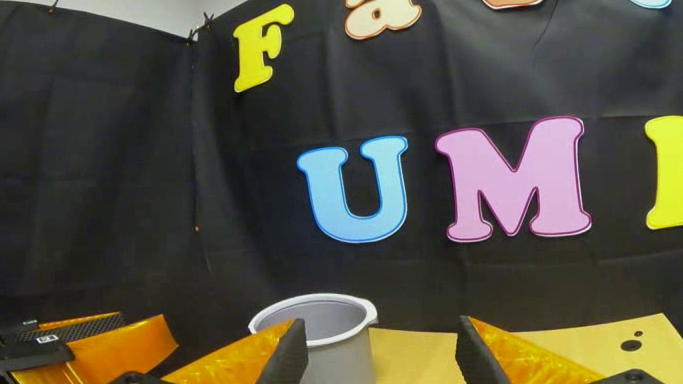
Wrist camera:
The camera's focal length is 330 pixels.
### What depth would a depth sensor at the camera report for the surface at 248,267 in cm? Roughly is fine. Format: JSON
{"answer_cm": 117}

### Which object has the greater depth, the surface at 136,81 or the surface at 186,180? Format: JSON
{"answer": "surface at 186,180"}

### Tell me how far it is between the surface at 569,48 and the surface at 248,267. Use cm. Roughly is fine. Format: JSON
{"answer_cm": 131}

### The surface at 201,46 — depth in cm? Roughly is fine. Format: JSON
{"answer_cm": 114}

